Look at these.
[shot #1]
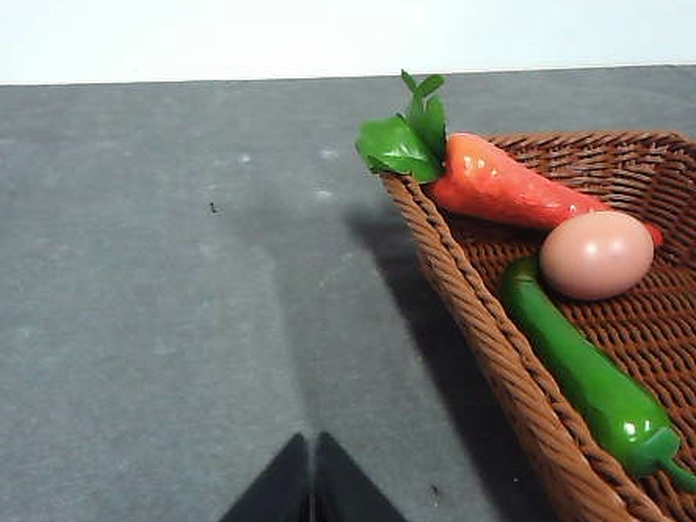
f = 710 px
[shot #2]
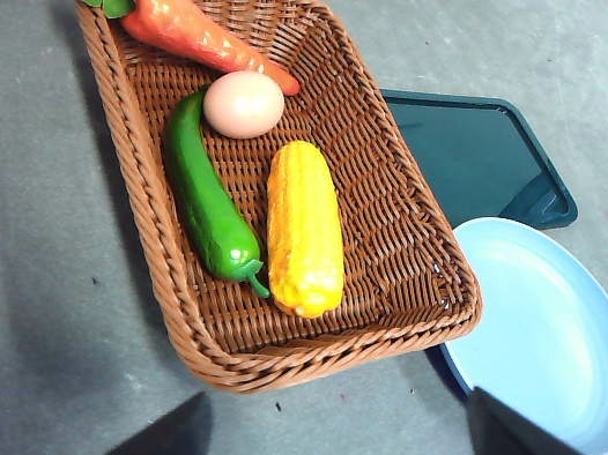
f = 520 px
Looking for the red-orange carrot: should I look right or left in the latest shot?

left

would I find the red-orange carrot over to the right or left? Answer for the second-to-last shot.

right

